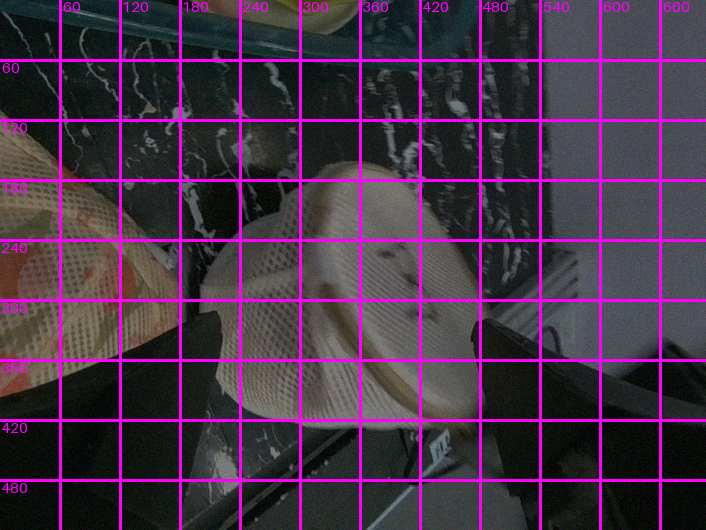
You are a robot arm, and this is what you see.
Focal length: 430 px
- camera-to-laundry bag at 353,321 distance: 0.21 meters.
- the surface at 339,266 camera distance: 0.21 meters.
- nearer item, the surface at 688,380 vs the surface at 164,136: The surface at 688,380.
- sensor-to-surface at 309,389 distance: 0.25 meters.
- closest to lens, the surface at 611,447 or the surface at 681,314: The surface at 611,447.
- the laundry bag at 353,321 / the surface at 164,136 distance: 0.18 meters.
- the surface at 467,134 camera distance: 0.46 meters.
